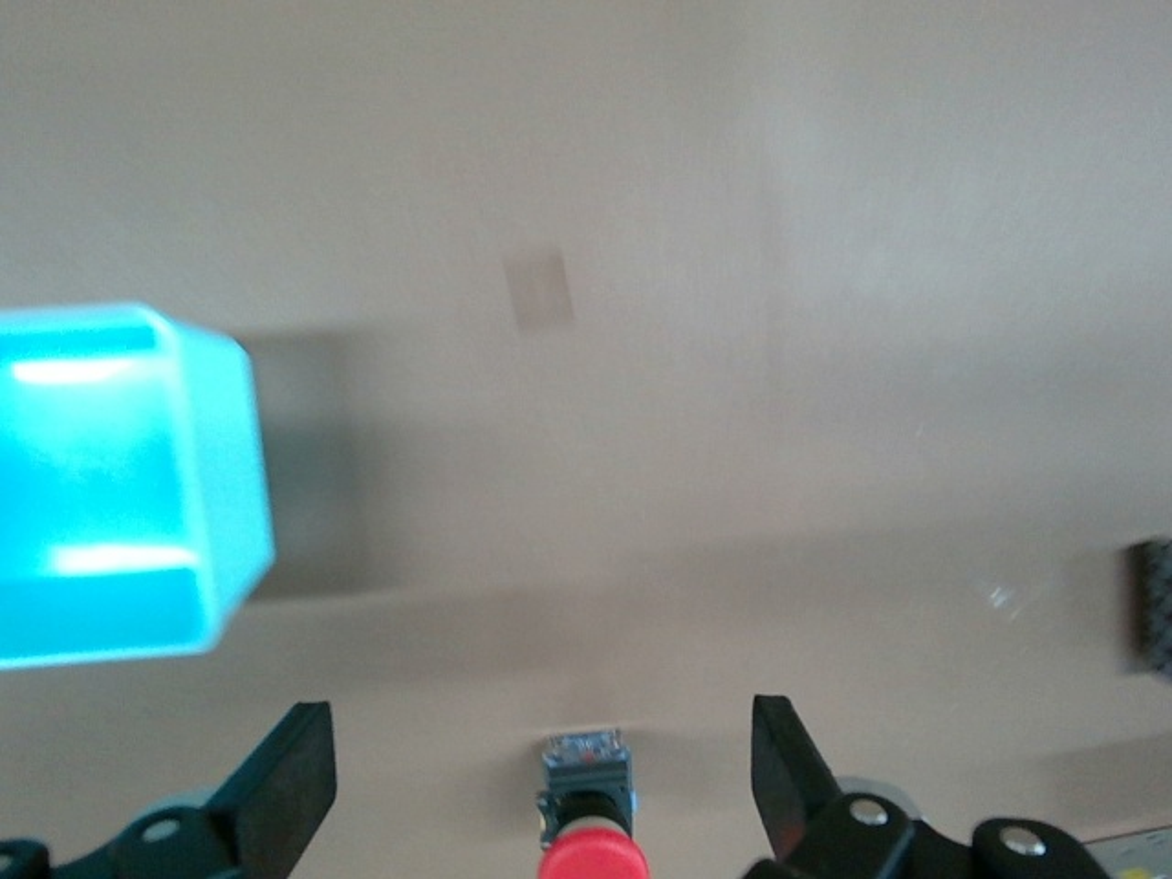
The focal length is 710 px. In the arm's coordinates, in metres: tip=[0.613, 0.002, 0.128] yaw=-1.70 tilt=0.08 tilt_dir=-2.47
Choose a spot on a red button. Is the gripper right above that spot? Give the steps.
Red button: pixel (596, 852)
Going straight down, the gripper lands at: (548, 548)
Offset right in the image ≈ 0.014 m
Offset up in the image ≈ -0.094 m
Image right, in the arm's axes = (cos(yaw), sin(yaw)) = (cos(-1.70), sin(-1.70)) = (-0.129, -0.992)
Image up, in the arm's axes = (-sin(yaw), cos(yaw)) = (0.992, -0.129)
Move = offset right · image right + offset up · image up = 0.014 · (-0.129, -0.992) + (-0.094) · (0.992, -0.129) = (-0.095, -0.002) m
Goal = tip + move = (0.613, 0.002) + (-0.095, -0.002) = (0.518, 0.000) m
Length of the move = √((-0.095)² + (-0.002)²) = 0.095 m
Lined up (within 0.02 m)? 0.095 ≥ 0.02, so no
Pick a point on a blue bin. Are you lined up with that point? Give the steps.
Blue bin: pixel (136, 530)
Going straight down, the gripper lands at: (548, 548)
Offset right in the image ≈ -0.168 m
Offset up in the image ≈ 0.014 m
Image right, in the arm's axes = (cos(yaw), sin(yaw)) = (cos(-1.70), sin(-1.70)) = (-0.129, -0.992)
Image up, in the arm's axes = (-sin(yaw), cos(yaw)) = (0.992, -0.129)
Move = offset right · image right + offset up · image up = -0.168 · (-0.129, -0.992) + 0.014 · (0.992, -0.129) = (0.036, 0.165) m
Goal = tip + move = (0.613, 0.002) + (0.036, 0.165) = (0.649, 0.167) m
Length of the move = √(0.036² + 0.165²) = 0.169 m
Lined up (within 0.02 m)? 0.169 ≥ 0.02, so no
